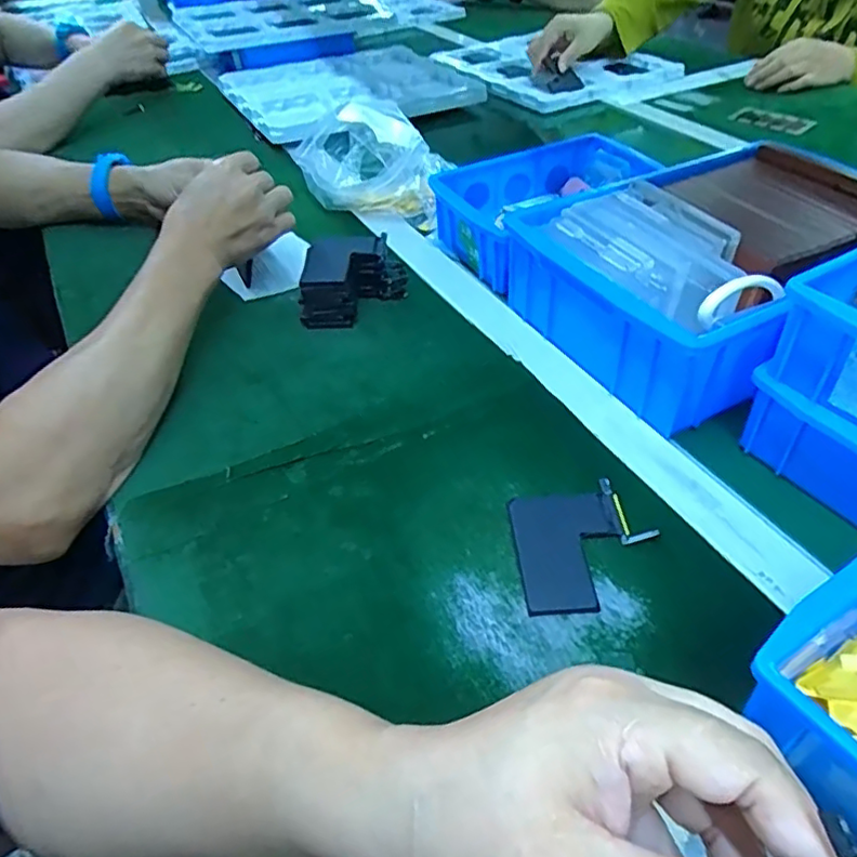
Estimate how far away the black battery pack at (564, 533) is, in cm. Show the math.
Endpoints: (517, 563), (659, 531)
Actual size: about 8.2 cm
Apparent size = sqrt((659 - 517)^2 + (563 - 531)^2) = 146 px
Focal length: about 640 px
Distance from the camera = focal length * actual size / apparent size = 640 * 8.2 / 146 = 35.9 cm
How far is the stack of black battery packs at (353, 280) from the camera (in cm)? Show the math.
Endpoints: (298, 282), (407, 282)
Actual size: about 9.1 cm
Apparent size = 407 - 298 = 109 px
Distance from the camera = focal length * actual size / apparent size = 640 * 9.1 / 109 = 53.4 cm
